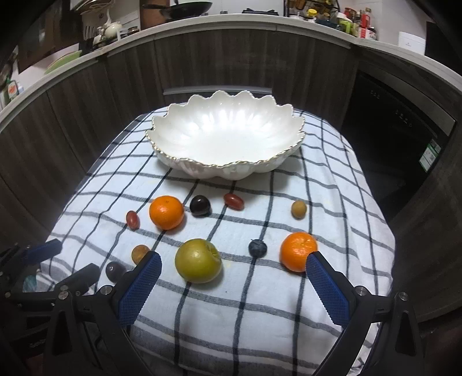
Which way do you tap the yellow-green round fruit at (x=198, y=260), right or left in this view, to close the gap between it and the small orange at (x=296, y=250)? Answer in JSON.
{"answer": "right"}

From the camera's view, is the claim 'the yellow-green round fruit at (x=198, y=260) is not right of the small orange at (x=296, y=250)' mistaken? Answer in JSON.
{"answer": "no"}

